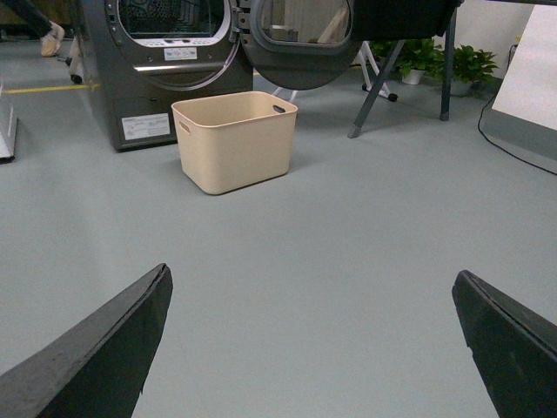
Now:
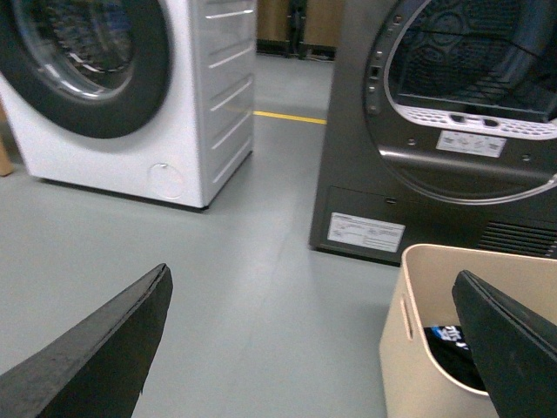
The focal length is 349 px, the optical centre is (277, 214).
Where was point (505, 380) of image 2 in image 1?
on the gripper
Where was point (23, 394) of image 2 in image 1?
on the gripper
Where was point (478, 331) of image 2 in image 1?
on the gripper
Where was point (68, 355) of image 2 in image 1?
on the gripper
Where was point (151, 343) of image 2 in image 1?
on the gripper
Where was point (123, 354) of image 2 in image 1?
on the gripper
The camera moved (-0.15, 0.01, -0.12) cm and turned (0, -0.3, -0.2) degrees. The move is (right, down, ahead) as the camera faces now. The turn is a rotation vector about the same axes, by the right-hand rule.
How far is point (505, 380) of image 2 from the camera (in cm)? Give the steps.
Same point in image 1: it moves with the camera, so can't triangulate
Depth by eye ~ 8.3 cm
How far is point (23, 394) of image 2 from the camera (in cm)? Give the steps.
Same point in image 1: it moves with the camera, so can't triangulate
Depth by eye ~ 5.7 cm
